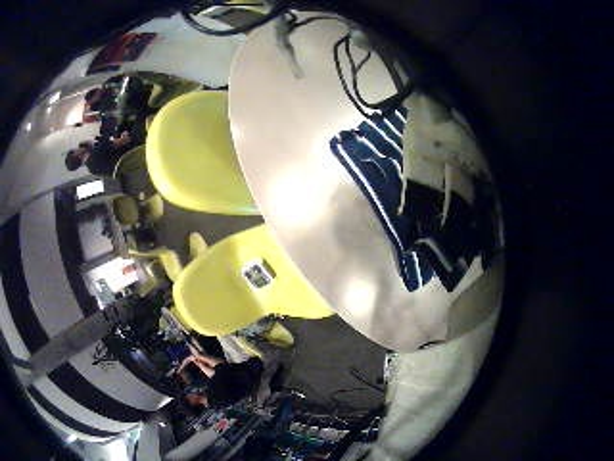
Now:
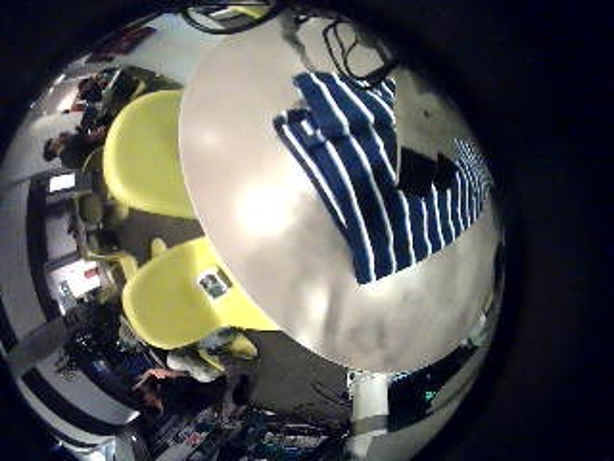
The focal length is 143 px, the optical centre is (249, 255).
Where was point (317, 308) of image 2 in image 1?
[367, 295]
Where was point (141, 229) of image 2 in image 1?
[177, 227]
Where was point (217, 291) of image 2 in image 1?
[261, 281]
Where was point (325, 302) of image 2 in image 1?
[374, 291]
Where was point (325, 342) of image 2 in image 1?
[371, 326]
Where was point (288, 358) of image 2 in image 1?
[324, 346]
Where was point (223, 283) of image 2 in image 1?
[267, 273]
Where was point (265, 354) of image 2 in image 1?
[301, 342]
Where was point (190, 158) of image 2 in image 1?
[247, 163]
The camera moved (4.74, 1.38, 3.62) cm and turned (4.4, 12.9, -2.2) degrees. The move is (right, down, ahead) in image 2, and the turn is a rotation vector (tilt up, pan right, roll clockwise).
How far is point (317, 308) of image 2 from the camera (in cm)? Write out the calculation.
Match in image 1: (367, 295)
Lens distortion: too large to triangulate
Estimated depth: about 18.1 cm
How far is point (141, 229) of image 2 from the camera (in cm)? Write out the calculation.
Match in image 1: (177, 227)
Lens distortion: too large to triangulate
Estimated depth: about 173.9 cm
